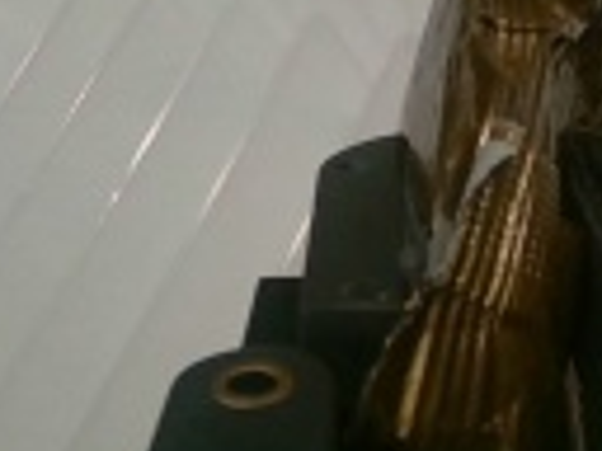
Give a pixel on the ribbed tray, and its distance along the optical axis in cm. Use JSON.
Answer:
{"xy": [21, 143], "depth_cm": 28.1}

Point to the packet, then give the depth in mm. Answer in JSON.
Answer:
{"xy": [519, 166], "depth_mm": 83}

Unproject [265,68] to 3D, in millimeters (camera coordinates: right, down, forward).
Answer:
(-8, -40, 259)

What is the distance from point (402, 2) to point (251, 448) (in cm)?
16.8

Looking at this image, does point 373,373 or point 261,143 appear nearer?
point 373,373

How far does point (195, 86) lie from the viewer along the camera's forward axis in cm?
26.7

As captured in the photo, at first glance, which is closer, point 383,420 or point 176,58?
point 383,420

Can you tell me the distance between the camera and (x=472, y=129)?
0.09 m

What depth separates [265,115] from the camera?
25.5 cm

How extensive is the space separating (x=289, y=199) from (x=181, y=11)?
0.07m

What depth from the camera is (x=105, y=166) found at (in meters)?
0.27

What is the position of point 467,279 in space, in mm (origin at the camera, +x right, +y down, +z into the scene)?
(13, 4, 80)

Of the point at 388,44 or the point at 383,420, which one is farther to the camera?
the point at 388,44

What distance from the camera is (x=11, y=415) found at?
248 mm

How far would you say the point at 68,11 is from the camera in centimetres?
29.1

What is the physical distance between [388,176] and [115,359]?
0.16 m

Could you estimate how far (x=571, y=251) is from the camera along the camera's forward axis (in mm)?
84

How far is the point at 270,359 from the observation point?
7.8 centimetres
